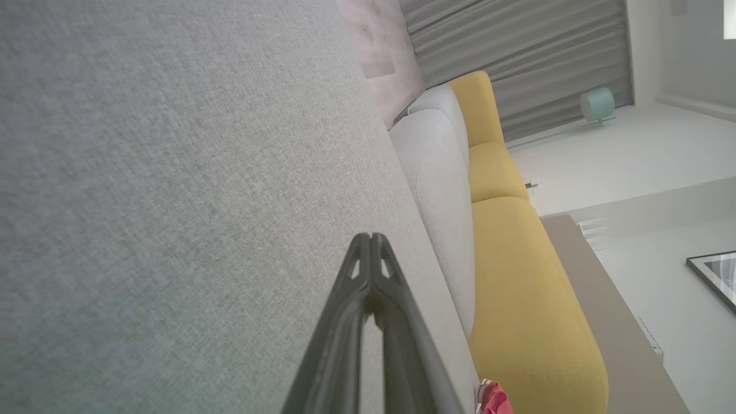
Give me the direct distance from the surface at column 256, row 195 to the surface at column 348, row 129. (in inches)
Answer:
around 5.5 inches
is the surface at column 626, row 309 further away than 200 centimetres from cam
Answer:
no
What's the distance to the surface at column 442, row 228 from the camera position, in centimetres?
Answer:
around 70.4 centimetres
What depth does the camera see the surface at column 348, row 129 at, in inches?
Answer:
around 10.4 inches
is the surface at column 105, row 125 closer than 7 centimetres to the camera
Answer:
no
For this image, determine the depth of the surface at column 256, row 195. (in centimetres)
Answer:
around 15.3 centimetres
